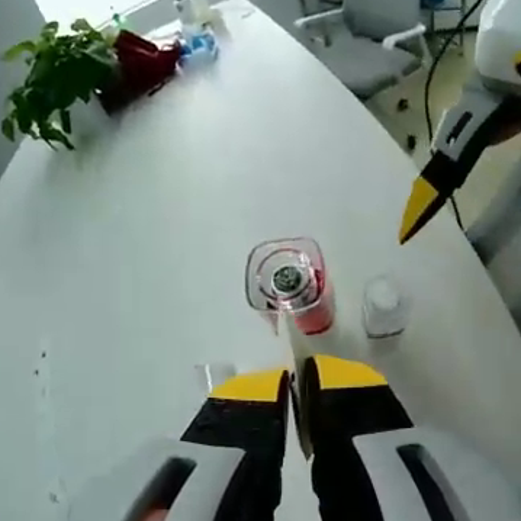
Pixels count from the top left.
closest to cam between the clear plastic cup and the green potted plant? clear plastic cup
